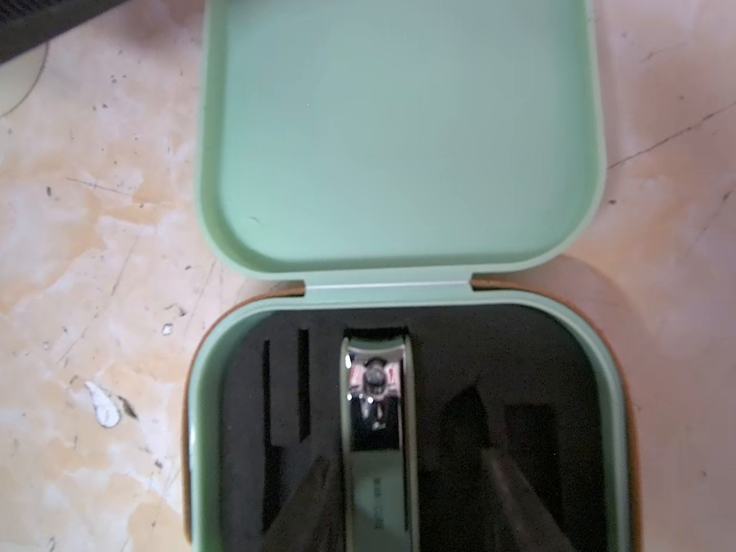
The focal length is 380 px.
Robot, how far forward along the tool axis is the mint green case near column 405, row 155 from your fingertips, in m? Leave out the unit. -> 0.051
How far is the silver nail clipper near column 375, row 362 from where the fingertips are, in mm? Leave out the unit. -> 30
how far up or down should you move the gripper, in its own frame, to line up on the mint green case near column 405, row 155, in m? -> up by 0.067
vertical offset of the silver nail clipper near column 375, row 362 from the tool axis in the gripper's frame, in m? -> up by 0.023
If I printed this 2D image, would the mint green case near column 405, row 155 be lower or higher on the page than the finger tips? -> higher
